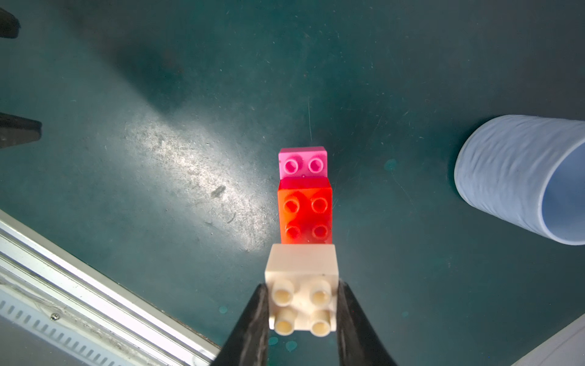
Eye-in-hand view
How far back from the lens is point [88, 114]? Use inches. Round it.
9 in
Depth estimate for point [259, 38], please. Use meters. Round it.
0.21 m
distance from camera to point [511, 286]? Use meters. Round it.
0.29 m
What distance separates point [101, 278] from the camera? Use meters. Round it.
0.27 m
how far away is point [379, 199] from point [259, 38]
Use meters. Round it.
0.21 m
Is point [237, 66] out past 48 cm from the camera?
no
